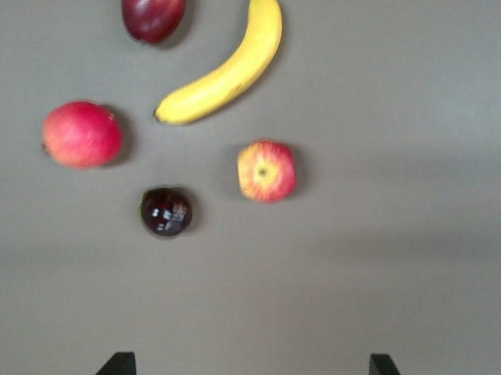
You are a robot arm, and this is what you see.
### please estimate depth for the banana
A: 0.15 metres
B: 0.25 metres
C: 0.43 metres
C

### How wide does the hand have to open to take the apple?
A: 0.13 metres
B: 0.06 metres
B

### What distance is there between the banana near (x=230, y=65) and the apple near (x=266, y=171)?
A: 0.12 metres
B: 0.08 metres
A

